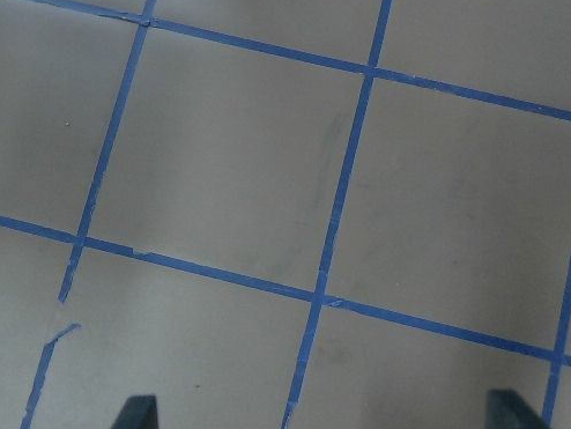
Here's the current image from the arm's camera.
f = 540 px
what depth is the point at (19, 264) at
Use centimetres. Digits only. 53.4
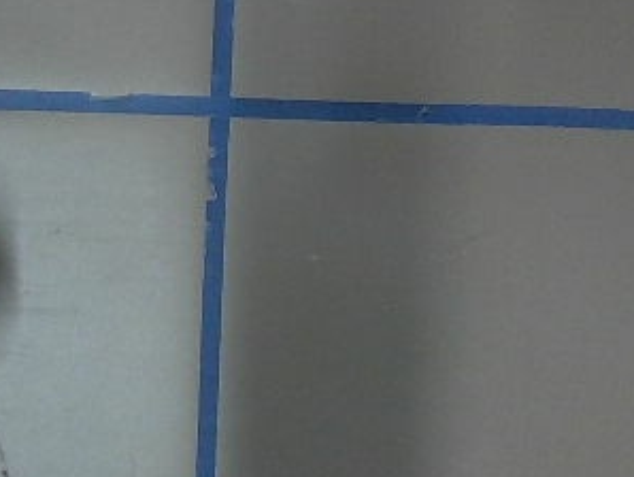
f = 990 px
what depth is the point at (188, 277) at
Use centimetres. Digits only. 49.3
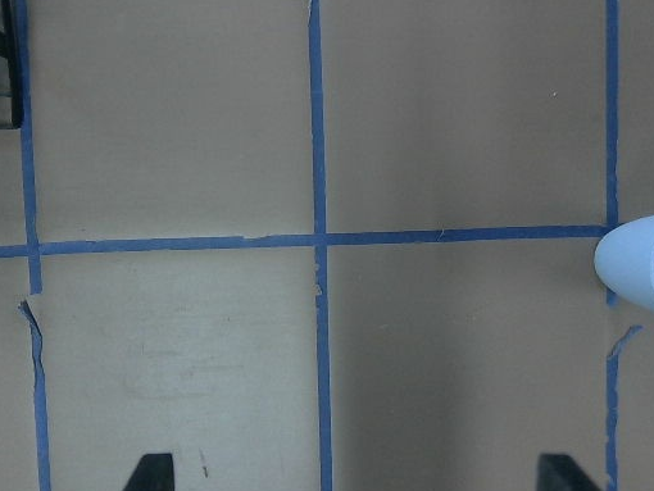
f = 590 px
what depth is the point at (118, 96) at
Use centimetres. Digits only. 48.5
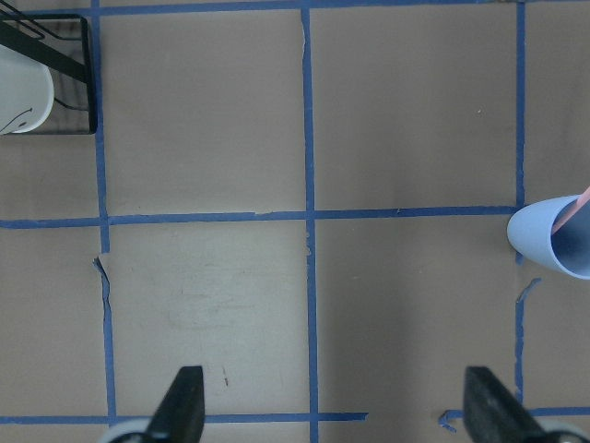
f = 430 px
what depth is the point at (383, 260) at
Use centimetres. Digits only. 49.4
